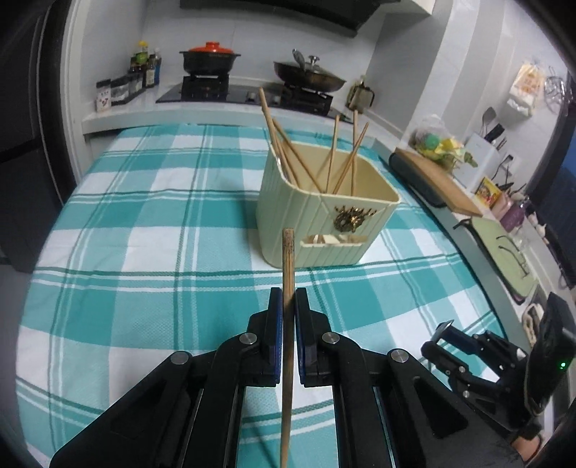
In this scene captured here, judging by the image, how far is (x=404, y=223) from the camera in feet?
1.48

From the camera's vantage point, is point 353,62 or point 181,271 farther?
point 353,62

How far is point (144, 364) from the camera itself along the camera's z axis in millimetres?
164

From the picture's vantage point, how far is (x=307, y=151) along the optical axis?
30.4 cm

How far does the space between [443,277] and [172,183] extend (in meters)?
0.56

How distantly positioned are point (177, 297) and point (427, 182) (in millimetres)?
646

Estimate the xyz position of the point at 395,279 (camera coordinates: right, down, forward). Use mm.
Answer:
(180, 67, 330)

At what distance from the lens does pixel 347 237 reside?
0.896 feet

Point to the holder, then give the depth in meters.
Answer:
[317,230], 0.248 meters

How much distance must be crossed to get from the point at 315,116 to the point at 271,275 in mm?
652

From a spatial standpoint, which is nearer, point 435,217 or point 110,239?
point 110,239

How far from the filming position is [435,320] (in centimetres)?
28.7

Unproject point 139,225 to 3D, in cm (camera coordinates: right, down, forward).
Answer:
(-21.7, -1.9, 27.9)

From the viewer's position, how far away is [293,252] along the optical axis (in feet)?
0.46

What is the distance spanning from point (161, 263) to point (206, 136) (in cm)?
40.7

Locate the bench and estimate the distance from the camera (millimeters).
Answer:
[143, 252], 253 millimeters

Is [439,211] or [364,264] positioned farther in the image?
[439,211]

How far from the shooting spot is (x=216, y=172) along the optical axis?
0.41 metres

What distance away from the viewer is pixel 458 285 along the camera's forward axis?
360mm

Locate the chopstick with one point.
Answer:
[288,273]
